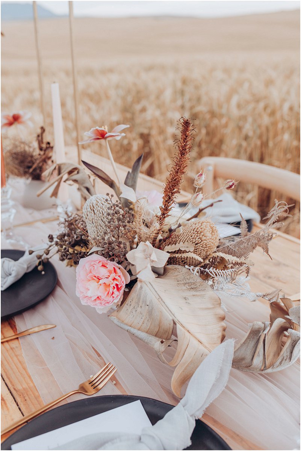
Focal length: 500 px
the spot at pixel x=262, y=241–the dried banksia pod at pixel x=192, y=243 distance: 5 in
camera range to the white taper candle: 45 in
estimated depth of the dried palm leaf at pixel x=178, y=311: 29 in
